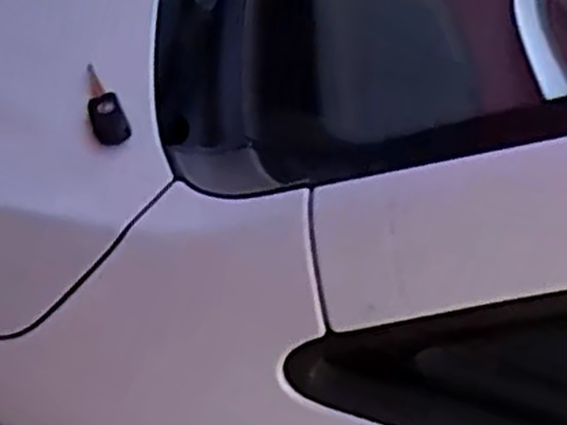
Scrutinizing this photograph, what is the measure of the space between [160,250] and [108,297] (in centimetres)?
5.4

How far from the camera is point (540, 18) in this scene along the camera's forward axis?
77.9 centimetres

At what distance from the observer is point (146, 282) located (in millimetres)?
659

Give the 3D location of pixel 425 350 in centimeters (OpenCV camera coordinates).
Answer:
(9.5, 9.3, 60.1)

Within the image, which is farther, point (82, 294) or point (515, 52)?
point (515, 52)

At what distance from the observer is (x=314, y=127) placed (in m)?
0.66

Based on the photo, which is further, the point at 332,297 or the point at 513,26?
the point at 513,26

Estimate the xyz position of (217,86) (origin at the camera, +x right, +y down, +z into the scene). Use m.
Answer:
(-0.057, -0.108, 0.730)

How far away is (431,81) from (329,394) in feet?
0.88

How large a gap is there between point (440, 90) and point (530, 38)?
0.377 feet

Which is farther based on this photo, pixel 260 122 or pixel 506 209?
pixel 260 122

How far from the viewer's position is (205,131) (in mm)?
712

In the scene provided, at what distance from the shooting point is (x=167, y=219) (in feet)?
2.09

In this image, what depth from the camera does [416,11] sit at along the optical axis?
0.78 m

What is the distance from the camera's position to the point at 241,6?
769mm

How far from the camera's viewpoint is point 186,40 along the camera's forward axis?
0.75 meters

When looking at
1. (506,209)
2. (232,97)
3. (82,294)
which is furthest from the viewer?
(232,97)

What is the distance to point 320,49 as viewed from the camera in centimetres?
69.7

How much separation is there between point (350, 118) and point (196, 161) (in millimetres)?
123

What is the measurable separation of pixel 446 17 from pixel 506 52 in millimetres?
62

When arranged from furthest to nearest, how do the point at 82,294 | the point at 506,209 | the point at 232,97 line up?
the point at 232,97
the point at 82,294
the point at 506,209

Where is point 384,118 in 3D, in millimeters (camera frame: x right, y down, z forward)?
(77, -73, 673)

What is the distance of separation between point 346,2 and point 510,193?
0.909 feet
